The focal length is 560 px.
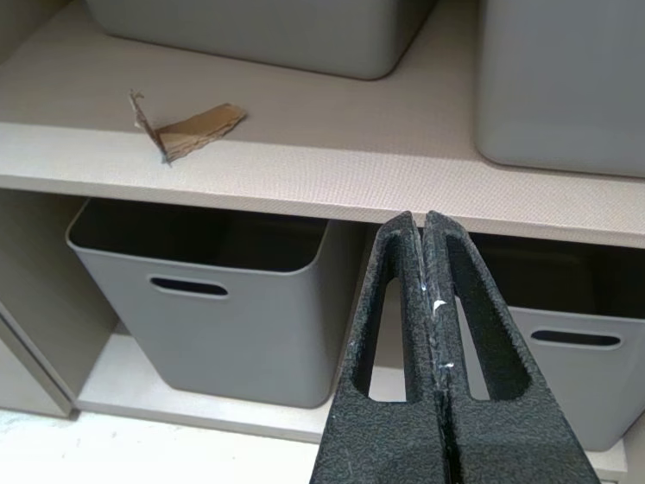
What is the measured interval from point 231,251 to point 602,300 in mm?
524

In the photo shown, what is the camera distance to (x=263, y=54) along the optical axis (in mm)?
544

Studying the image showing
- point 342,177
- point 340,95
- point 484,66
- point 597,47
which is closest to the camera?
point 597,47

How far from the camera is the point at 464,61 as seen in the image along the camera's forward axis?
1.787 ft

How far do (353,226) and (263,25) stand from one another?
0.785ft

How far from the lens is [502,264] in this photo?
0.818 meters

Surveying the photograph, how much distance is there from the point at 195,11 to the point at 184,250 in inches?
12.80

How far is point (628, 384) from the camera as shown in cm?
54.8

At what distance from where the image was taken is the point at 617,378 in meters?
0.541

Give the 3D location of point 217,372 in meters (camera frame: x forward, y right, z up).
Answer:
(0.705, -0.129, -0.163)

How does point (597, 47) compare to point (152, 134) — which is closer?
point (597, 47)

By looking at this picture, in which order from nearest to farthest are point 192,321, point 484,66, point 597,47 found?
point 597,47, point 484,66, point 192,321

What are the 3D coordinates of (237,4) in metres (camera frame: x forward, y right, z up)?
(0.511, -0.075, 0.213)

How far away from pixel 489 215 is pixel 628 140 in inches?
4.49

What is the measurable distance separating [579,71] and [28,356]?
0.647m

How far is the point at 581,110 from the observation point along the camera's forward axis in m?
0.375

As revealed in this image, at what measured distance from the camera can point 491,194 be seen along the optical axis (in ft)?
1.366

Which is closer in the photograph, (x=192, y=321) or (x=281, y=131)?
(x=281, y=131)

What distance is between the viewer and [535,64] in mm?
358

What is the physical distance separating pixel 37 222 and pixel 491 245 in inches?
23.77

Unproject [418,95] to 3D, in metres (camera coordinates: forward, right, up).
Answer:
(0.510, 0.089, 0.135)

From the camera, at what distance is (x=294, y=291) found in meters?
0.537

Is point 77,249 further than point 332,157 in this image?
Yes
